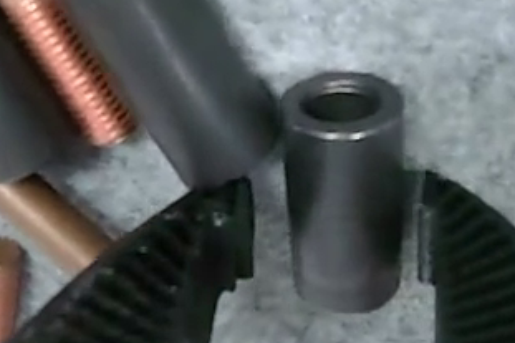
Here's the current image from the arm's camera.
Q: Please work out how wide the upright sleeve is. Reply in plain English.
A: That'd be about 2.0 cm.
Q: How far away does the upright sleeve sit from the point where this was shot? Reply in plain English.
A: That's 11.1 cm.
